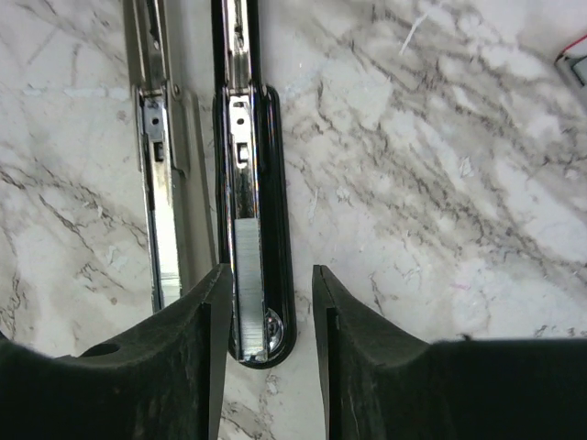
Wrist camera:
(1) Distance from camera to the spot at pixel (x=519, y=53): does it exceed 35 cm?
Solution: No.
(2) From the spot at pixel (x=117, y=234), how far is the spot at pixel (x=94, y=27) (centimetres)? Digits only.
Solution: 12.3
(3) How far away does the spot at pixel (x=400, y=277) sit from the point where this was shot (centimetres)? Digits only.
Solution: 22.3
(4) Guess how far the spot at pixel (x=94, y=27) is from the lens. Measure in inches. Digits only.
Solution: 9.1
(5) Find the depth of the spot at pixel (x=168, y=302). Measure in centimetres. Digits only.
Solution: 20.6
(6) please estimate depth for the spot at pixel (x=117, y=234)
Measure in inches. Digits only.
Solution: 9.2
